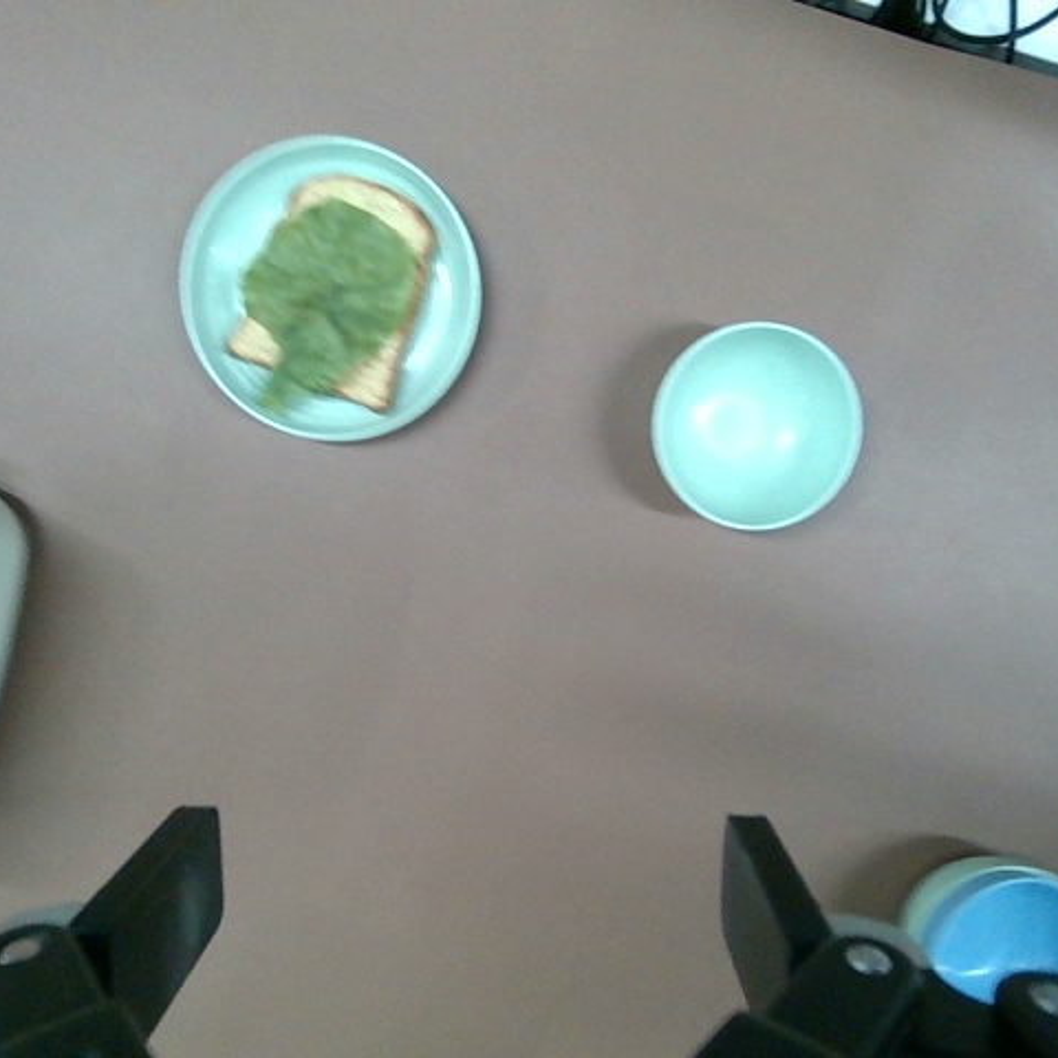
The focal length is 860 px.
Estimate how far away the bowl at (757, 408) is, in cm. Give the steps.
Actual size ≈ 13.8 cm
Edges: (653, 426), (862, 426)
Size in pixels = 862 - 653 = 209 px
Distance from the camera = focal length × actual size / size in pixels = 860 × 13.8 / 209 = 56.8 cm
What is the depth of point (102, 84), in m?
0.583
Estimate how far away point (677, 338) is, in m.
0.605
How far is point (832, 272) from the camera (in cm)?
60.2
